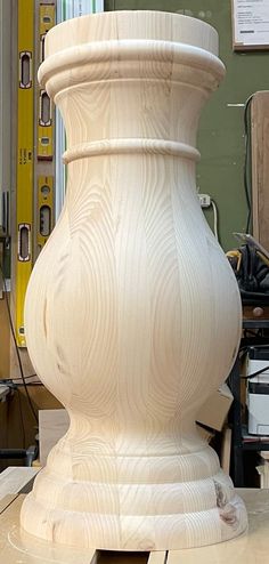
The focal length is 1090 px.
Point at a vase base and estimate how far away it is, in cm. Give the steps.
Position in the image: (144, 523)
Edge pixels: (21, 523), (246, 516)
Size in pixels = √((246 - 21)² + (523 - 516)²) = 225 px
Real size ≈ 36.9 cm
Distance from the camera = focal length · real size / size in pixels = 1090 · 36.9 / 225 = 178.8 cm
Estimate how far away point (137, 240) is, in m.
1.810
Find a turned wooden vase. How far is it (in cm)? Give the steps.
Position in the image: (135, 295)
Edge pixels: (130, 11), (135, 546)
Size in pixels = √((135 - 130)² + (546 - 11)²) = 535 px
Real size ≈ 89.4 cm
Distance from the camera = focal length · real size / size in pixels = 1090 · 89.4 / 535 = 182.1 cm
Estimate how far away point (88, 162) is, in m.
1.888
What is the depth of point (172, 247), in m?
1.822
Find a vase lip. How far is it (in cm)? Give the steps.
Position in the image: (131, 29)
Edge pixels: (47, 33), (213, 29)
Size in pixels = √((213 - 47)² + (33 - 29)²) = 166 px
Real size ≈ 27.7 cm
Distance from the camera = focal length · real size / size in pixels = 1090 · 27.7 / 166 = 181.9 cm
